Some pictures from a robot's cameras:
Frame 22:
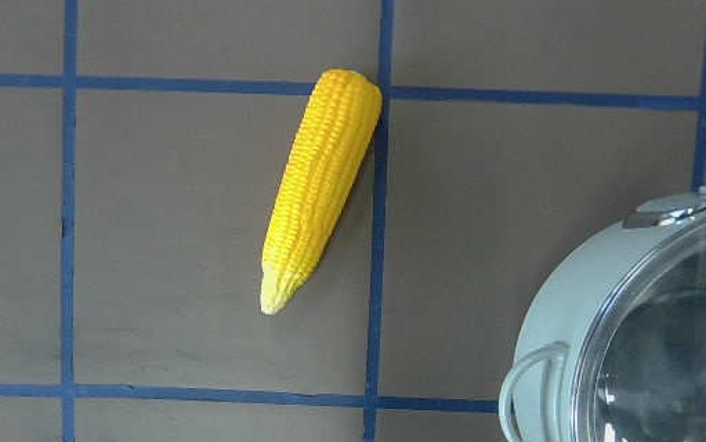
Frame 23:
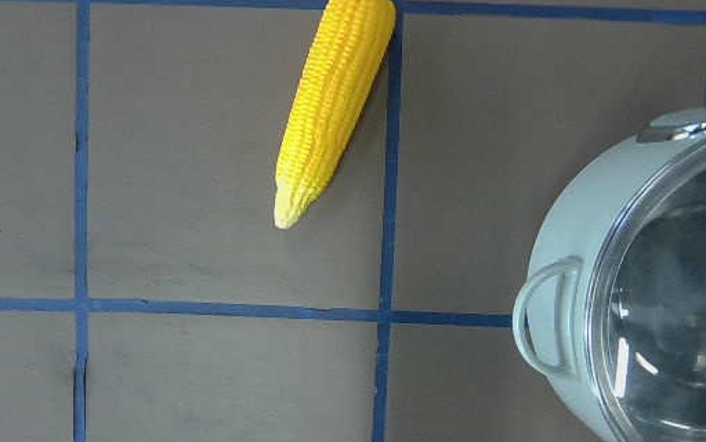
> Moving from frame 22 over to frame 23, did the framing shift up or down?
down
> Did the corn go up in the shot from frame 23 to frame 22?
no
